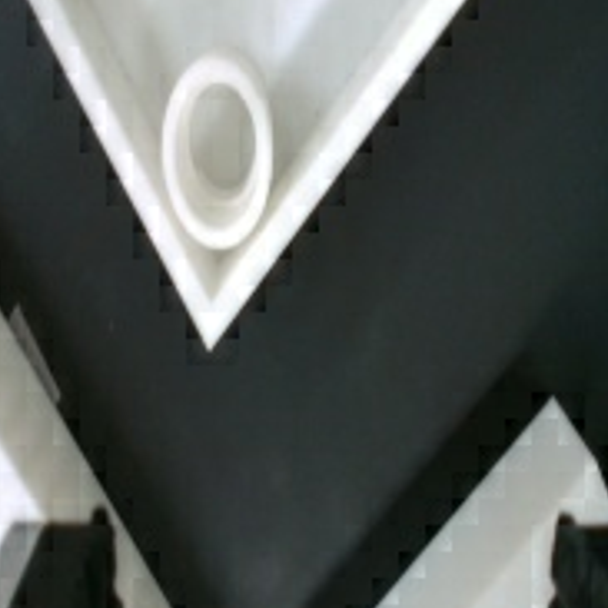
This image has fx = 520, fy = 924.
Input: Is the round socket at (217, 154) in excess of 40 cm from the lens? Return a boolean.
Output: false
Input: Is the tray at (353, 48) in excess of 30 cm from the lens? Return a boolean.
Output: false
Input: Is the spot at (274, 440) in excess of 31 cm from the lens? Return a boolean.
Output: false
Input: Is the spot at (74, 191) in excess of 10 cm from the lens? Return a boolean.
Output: true
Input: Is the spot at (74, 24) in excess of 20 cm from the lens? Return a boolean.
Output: false
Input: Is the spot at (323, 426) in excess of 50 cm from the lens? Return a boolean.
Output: false
